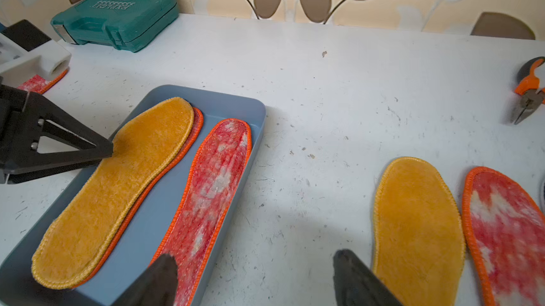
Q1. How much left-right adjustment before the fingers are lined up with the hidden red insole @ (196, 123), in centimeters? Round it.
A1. About 8 centimeters left.

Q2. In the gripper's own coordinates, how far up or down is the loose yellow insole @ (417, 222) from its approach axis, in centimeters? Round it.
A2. Go 7 centimeters down.

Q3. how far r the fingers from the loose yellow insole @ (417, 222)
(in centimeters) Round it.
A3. 20 centimeters from the fingertips.

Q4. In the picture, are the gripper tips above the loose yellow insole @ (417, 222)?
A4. No.

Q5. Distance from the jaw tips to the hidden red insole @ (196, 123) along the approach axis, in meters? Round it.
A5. 0.23 meters.

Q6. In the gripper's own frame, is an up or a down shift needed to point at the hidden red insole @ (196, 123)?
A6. Move down.

